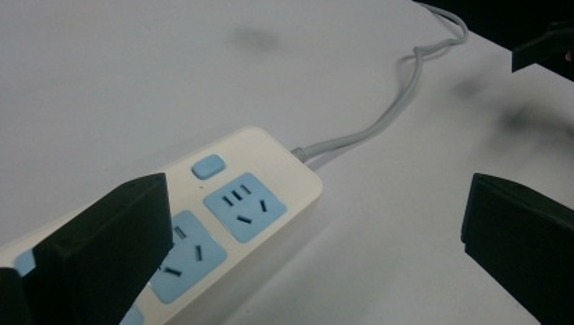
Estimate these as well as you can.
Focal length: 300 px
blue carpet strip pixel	can't see any blue carpet strip
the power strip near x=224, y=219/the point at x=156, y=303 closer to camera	the point at x=156, y=303
